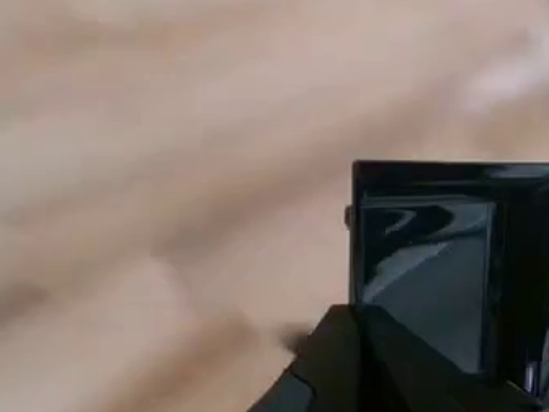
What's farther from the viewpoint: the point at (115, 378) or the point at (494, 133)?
It would be the point at (494, 133).

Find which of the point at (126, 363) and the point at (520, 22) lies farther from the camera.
The point at (520, 22), by depth.

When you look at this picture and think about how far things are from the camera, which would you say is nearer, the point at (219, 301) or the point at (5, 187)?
I'd say the point at (5, 187).

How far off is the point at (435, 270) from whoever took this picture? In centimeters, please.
The depth is 12.2 centimetres.

